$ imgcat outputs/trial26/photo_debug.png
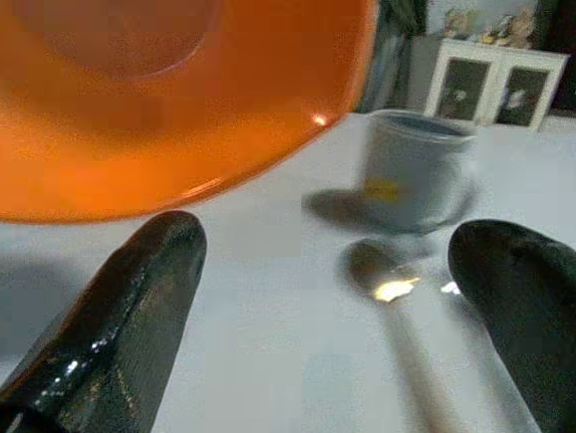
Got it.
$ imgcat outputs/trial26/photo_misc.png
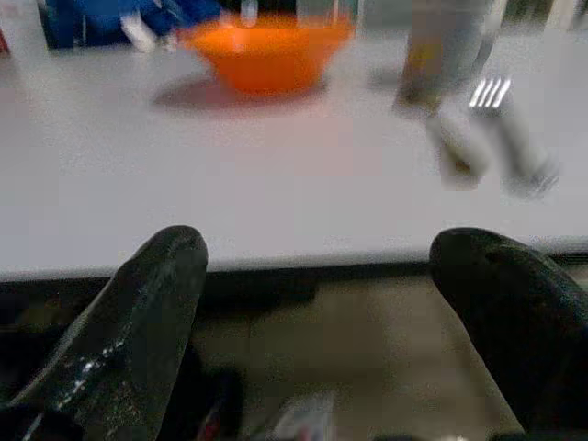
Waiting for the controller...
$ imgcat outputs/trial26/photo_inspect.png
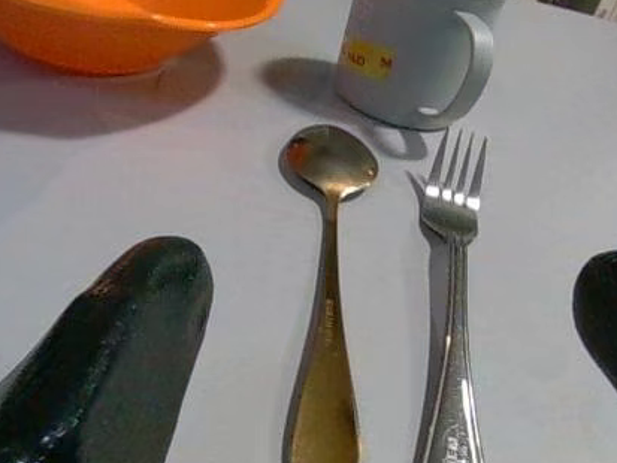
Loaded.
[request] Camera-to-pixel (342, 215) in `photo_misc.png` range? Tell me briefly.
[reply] Maybe 18.6 cm.
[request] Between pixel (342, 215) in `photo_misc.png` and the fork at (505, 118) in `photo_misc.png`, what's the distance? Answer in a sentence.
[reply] It comes to 19.5 cm.
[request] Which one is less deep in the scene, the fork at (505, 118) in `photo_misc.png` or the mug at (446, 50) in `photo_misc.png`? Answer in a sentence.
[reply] The fork is in front.
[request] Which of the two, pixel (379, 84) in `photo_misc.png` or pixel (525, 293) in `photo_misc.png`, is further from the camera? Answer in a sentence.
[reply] The farther one is pixel (379, 84) in `photo_misc.png`.
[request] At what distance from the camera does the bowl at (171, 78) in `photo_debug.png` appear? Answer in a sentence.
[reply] The camera is 19.1 cm from the bowl at (171, 78) in `photo_debug.png`.
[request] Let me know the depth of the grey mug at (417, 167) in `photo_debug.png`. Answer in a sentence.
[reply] The depth is 29.2 cm.
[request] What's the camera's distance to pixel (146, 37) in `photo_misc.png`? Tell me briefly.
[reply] Roughly 79.5 cm.
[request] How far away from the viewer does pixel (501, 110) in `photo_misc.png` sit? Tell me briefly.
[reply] Estimated at 30.4 cm.
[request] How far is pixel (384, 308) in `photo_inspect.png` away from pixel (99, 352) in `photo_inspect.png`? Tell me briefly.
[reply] approx 14.0 cm
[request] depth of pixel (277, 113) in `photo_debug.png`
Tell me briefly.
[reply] 17.5 cm from the camera.
